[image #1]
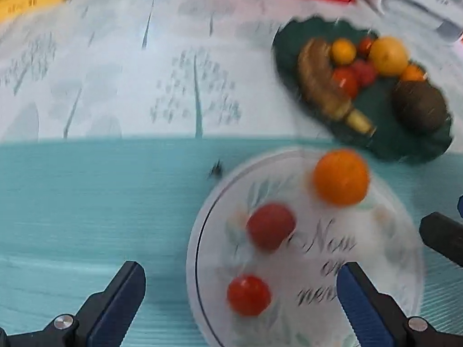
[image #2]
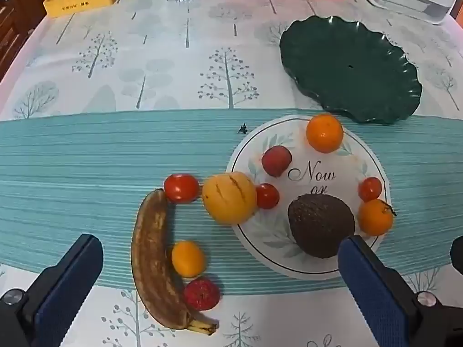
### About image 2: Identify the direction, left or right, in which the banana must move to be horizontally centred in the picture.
Right.

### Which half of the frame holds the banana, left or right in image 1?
Right.

